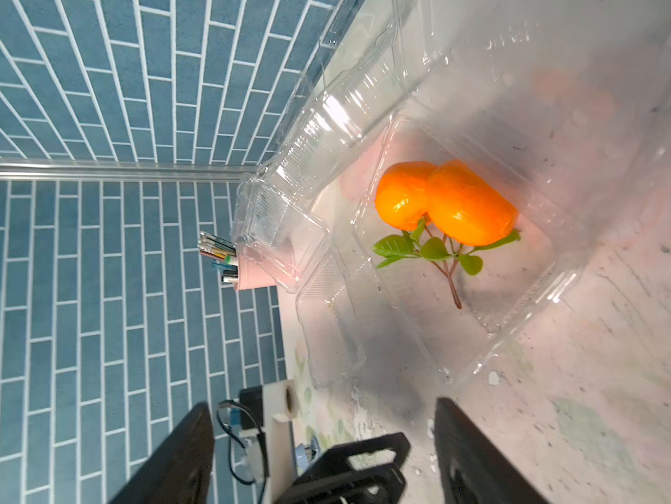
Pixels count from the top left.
In this image, how far are the gripper's fingertips from the orange at (402, 184)? -> 19cm.
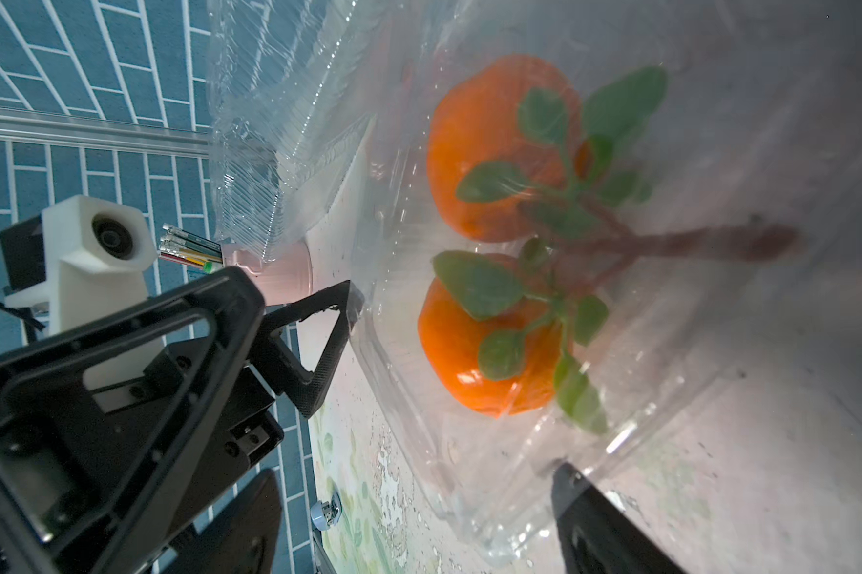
In this image, how far are the gripper's fingertips from the container at (746, 155)? -> 14cm.
